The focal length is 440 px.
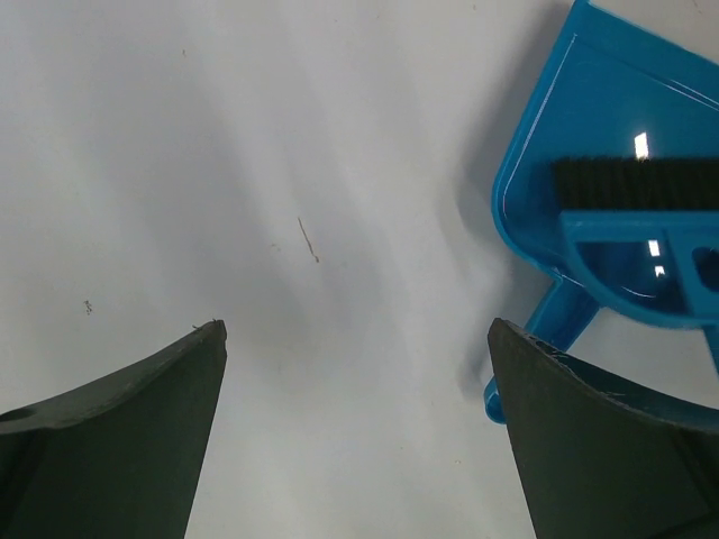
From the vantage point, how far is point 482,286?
0.219 meters

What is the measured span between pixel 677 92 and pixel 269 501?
0.294 m

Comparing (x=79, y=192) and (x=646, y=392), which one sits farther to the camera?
(x=79, y=192)

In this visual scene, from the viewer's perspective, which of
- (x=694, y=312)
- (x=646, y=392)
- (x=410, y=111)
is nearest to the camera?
(x=646, y=392)

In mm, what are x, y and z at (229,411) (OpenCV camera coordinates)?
(-76, 79, 249)

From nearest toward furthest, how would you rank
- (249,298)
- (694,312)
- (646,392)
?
(646,392), (694,312), (249,298)

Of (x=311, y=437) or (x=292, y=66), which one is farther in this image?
(x=311, y=437)

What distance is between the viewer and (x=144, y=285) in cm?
24.5

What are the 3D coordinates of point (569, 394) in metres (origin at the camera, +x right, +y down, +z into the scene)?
(0.044, 0.026, 0.093)

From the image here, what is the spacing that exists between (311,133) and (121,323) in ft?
0.503

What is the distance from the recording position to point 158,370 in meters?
0.099

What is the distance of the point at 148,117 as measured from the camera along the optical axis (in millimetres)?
231

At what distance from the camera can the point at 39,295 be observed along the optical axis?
0.837ft

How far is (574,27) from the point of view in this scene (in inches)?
7.47

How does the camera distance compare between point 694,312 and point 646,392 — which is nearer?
point 646,392

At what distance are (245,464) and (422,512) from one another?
104mm

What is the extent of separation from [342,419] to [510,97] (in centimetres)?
18.5

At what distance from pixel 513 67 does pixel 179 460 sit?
0.678 ft

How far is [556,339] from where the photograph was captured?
20.6 cm

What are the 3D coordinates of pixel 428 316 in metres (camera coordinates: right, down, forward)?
(0.033, 0.022, 0.225)

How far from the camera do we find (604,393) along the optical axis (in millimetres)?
86

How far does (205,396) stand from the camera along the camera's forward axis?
0.413ft

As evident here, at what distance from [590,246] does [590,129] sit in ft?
0.182
